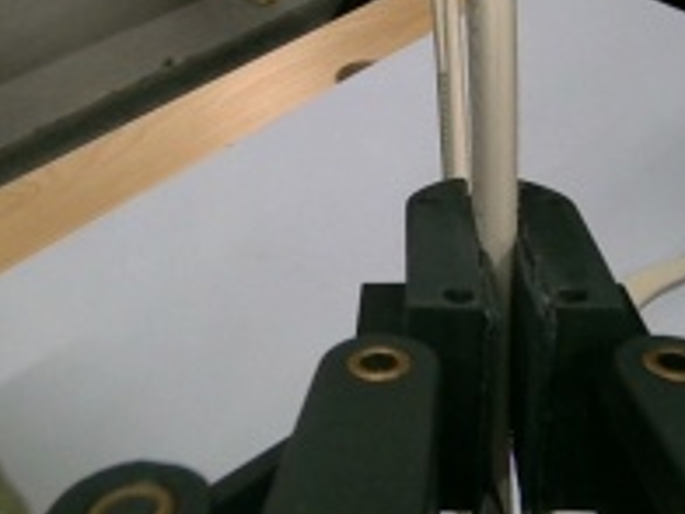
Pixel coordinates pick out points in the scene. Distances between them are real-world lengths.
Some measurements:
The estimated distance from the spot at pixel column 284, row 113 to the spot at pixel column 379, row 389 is 19.5 inches.
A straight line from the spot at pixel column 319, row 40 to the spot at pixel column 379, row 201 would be 8.9 inches long.
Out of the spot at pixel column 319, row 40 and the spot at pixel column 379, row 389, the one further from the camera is the spot at pixel column 319, row 40.
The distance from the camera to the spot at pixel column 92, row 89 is 63.2 inches.
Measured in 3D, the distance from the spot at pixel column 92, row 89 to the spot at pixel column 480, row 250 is 64.8 inches.
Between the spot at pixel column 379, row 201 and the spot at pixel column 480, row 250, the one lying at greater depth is the spot at pixel column 379, row 201.
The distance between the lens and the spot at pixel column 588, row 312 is 3.0 inches.
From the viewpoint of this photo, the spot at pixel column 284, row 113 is 21.6 inches away.
